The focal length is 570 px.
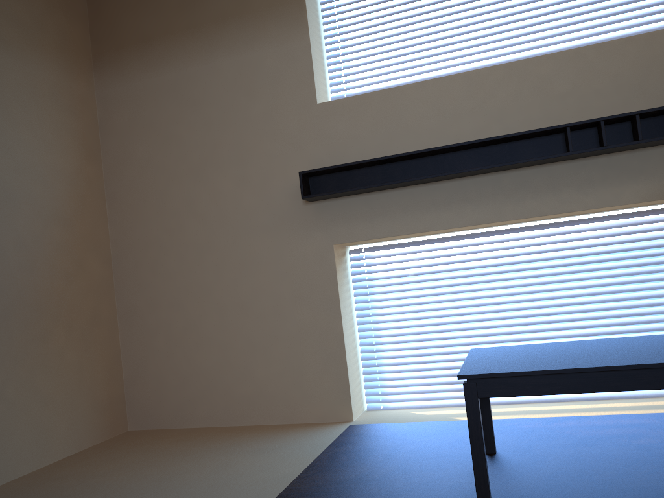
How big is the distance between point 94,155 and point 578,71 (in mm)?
4017

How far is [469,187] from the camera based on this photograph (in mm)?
4246

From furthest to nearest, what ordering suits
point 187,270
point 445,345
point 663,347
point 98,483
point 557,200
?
1. point 187,270
2. point 445,345
3. point 557,200
4. point 98,483
5. point 663,347

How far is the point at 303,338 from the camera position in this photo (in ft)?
15.2

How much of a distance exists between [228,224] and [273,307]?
0.80 meters

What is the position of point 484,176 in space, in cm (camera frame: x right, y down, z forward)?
(111, -65, 421)

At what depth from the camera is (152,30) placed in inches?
199

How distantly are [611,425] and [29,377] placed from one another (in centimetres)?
400

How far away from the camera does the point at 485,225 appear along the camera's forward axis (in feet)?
14.4

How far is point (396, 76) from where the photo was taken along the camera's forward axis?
188 inches

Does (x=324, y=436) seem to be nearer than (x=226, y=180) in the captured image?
Yes

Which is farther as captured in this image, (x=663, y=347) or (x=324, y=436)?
(x=324, y=436)

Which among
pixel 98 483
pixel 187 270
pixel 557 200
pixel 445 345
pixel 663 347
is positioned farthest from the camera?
pixel 187 270

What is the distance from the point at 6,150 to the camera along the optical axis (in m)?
4.22

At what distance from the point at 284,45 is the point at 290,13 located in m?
0.26

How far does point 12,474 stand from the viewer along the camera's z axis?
3.94 m

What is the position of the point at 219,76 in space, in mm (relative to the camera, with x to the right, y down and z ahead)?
(-953, -1586, 4867)

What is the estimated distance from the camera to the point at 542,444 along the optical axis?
3399mm

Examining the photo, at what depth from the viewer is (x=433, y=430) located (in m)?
3.97

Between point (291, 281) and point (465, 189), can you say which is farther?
point (291, 281)

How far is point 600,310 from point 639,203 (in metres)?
0.83

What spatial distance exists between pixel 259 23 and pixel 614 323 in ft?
12.0

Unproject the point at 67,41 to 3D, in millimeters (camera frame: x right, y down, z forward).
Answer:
(-2291, -1923, 4971)
